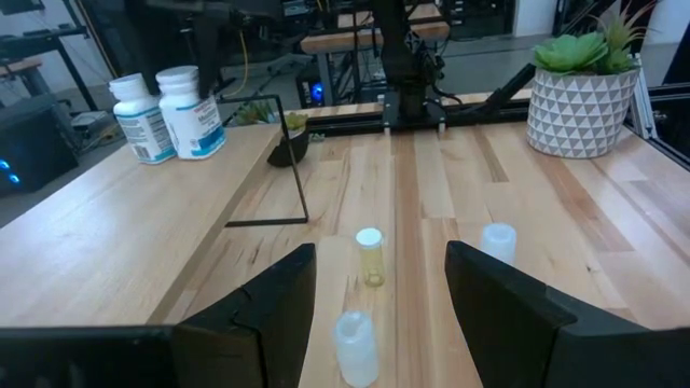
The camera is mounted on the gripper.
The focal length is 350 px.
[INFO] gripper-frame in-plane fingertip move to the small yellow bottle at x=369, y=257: right by 1.0 centimeters and down by 12.0 centimeters
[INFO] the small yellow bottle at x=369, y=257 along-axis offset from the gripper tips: 21.4 centimeters
